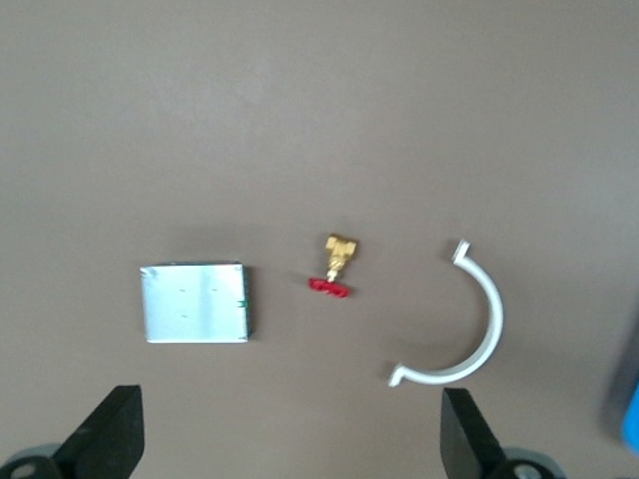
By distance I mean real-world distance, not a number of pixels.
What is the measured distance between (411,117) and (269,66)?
189mm

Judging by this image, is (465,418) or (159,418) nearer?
(465,418)

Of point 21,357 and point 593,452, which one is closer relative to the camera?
point 593,452

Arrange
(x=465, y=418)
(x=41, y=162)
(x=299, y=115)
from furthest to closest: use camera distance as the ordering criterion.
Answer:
(x=41, y=162)
(x=299, y=115)
(x=465, y=418)

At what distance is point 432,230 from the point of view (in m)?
0.630

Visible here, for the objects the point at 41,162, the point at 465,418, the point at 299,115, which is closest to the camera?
the point at 465,418

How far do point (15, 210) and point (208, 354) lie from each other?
0.331 meters

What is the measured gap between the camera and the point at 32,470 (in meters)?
0.106

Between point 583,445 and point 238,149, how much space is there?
0.573m

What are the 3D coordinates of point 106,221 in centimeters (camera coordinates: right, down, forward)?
(-28.5, -2.4, 67.9)

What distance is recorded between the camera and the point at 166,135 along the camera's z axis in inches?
25.80

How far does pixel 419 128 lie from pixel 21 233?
55.2 centimetres

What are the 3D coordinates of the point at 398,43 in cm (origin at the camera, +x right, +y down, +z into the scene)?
(9.6, -23.8, 60.8)

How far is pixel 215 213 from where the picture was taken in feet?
2.166

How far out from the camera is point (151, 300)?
64.5 cm

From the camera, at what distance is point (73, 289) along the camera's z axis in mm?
696

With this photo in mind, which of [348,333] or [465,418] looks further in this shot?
[348,333]

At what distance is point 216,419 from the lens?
69.3 cm

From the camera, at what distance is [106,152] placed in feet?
2.190

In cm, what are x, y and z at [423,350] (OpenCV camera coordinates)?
(13.2, 14.0, 64.8)

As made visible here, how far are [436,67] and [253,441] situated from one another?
1.772 feet

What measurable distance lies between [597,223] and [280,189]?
38.9 centimetres

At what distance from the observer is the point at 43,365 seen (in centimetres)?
71.4
